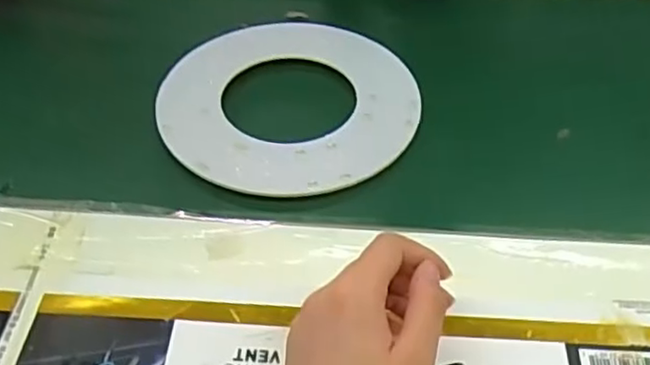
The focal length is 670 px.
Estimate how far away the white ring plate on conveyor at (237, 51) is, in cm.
49.3
